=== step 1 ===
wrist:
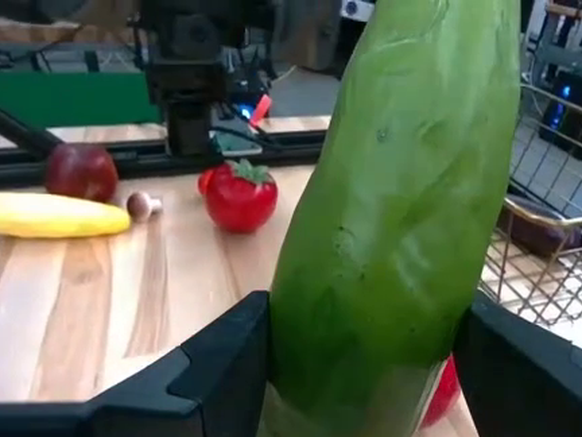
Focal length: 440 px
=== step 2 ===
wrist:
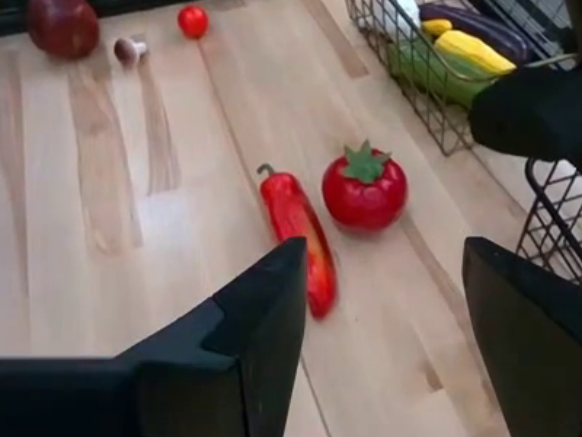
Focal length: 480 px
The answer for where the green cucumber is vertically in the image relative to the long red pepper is up.
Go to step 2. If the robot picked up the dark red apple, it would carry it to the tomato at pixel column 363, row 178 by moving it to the right in the frame.
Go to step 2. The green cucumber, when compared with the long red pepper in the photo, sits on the right.
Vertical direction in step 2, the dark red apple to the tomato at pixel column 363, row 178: down.
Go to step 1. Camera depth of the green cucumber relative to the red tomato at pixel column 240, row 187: closer.
